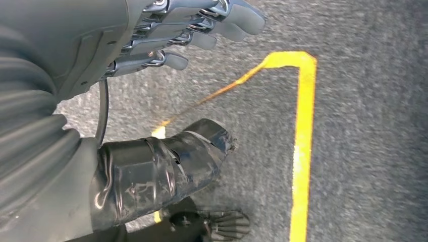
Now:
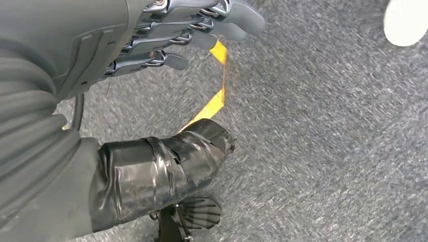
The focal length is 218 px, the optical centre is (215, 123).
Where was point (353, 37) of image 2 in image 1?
out of view
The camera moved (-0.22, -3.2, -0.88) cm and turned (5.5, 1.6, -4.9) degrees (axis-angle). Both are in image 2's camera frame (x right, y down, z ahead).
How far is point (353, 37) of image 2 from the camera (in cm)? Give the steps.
In image 1: out of view, so can't triangulate
Depth ~ 52.1 cm
